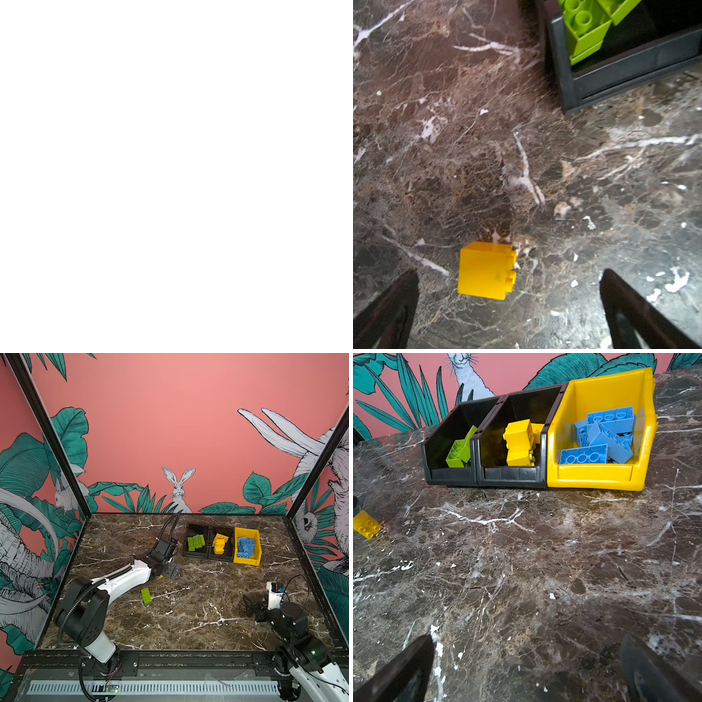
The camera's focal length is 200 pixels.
tool tip to the yellow brick near column 486, row 270, distance please
2.7 inches.

